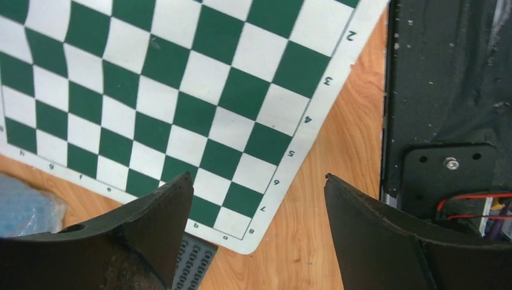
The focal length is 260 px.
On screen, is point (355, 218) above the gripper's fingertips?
no
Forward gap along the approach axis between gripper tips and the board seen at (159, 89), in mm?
114
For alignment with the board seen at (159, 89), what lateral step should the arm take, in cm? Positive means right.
-9.4
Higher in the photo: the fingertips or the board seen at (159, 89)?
the board seen at (159, 89)
